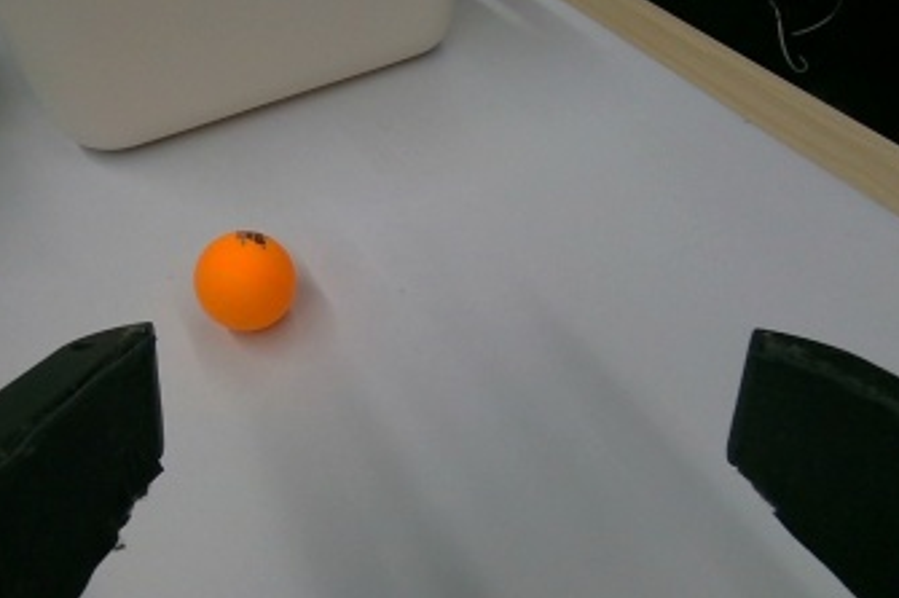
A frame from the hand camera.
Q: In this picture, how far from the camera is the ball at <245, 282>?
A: 219 millimetres
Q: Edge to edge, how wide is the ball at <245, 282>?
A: 39 millimetres
